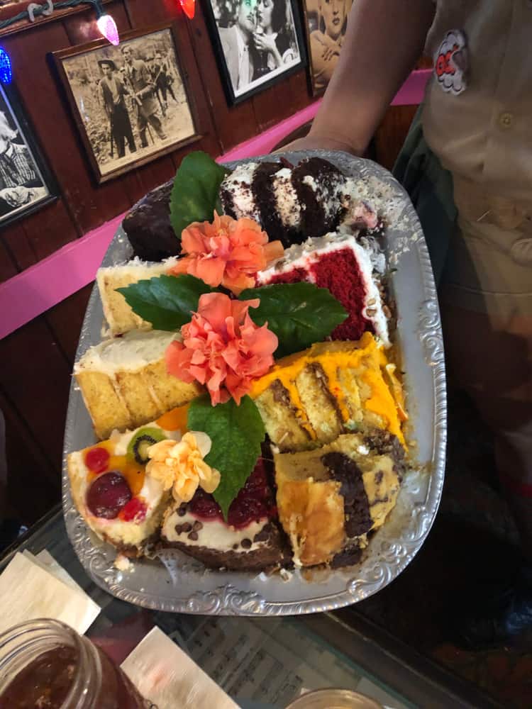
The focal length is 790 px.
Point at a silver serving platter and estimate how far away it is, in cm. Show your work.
Pixel: (418, 484)
Edges: (180, 612), (428, 257)
Apparent size = √((428 − 180)² + (612 − 257)²) = 433 px
True size ≈ 37.8 cm
Distance from the camera = focal length × true size / apparent size = 790 × 37.8 / 433 = 69.0 cm
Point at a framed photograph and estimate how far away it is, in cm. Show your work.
Pixel: (130, 98)
Edges: (121, 35), (138, 165)
Apparent size = √((138 − 121)² + (165 − 35)²) = 131 px
True size ≈ 18.7 cm
Distance from the camera = focal length × true size / apparent size = 790 × 18.7 / 131 = 112.8 cm
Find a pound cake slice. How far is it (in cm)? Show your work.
Pixel: (330, 393)
Edges: (259, 409), (396, 381)
Apparent size = √((396 − 259)² + (409 − 381)²) = 140 px
True size ≈ 12.9 cm
Distance from the camera = focal length × true size / apparent size = 790 × 12.9 / 140 = 72.8 cm
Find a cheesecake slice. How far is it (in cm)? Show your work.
Pixel: (123, 485)
Edges: (106, 540), (169, 411)
Apparent size = √((169 − 106)² + (540 − 411)²) = 144 px
True size ≈ 13.0 cm
Distance from the camera = focal length × true size / apparent size = 790 × 13.0 / 144 = 71.3 cm
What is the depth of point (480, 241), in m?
0.783
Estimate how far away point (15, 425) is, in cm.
116.4
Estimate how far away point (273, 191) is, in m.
0.832
